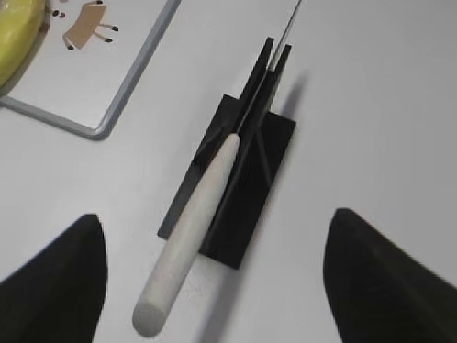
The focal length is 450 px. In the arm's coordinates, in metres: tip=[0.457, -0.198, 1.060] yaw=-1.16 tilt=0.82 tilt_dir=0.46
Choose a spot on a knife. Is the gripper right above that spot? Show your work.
Knife: at (189, 248)
Where the gripper would land: (231, 313)
Offset right in the picture ≈ -0.022 m
Offset up in the picture ≈ 0.026 m
Picture right, in the arm's axes = (cos(yaw), sin(yaw)) = (cos(-1.16), sin(-1.16)) = (0.399, -0.917)
Picture up, in the arm's axes = (-sin(yaw), cos(yaw)) = (0.917, 0.399)
Move = offset right × picture right + offset up × picture up = -0.022 × (0.399, -0.917) + 0.026 × (0.917, 0.399) = (0.015, 0.031) m
Target = tip + move = (0.457, -0.198) + (0.015, 0.031) = (0.472, -0.167) m
Distance to move = √(0.015² + 0.031²) = 0.034 m
Lined up (within 0.02 m)? 0.034 ≥ 0.02, so no
